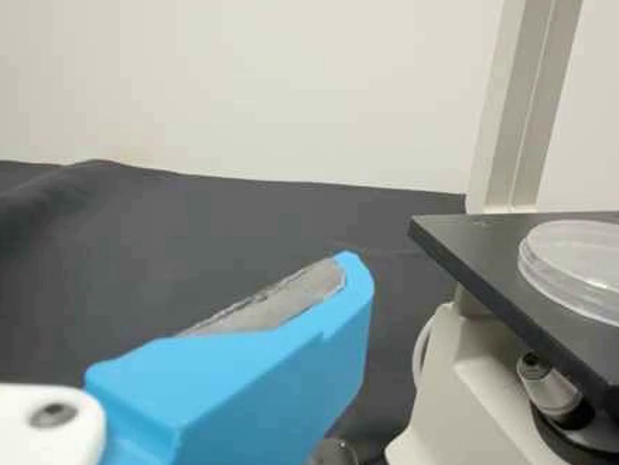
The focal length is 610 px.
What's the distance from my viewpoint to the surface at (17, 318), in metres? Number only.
0.573
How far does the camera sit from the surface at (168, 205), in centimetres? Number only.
82.3
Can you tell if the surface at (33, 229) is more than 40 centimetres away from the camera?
Yep
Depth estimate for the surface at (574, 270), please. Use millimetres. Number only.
286
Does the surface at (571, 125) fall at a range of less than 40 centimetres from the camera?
Nope
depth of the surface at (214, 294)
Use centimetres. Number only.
63.0
